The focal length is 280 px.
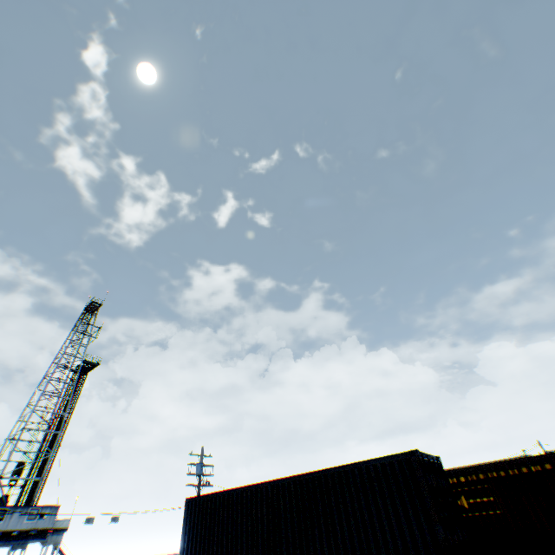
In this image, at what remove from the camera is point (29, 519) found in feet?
88.3

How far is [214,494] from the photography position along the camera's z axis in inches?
528

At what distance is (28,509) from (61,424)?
12.5m

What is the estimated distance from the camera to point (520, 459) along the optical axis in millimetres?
12867

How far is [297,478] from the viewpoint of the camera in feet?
36.9

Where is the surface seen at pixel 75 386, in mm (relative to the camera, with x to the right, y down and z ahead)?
(-28109, 15173, 38688)

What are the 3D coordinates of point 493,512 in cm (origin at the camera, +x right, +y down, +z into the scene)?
(984, 1071, 1262)

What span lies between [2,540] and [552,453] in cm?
4785

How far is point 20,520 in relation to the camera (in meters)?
26.4

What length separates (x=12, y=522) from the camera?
26016 millimetres

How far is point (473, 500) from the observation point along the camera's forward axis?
1322cm

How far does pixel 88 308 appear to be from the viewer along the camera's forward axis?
46.3 metres

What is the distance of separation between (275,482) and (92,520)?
3225 cm

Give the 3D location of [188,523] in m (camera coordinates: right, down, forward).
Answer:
(-4.36, 12.05, 13.60)

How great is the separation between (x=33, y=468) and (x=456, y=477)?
46159 mm

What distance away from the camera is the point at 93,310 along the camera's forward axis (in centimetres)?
4672
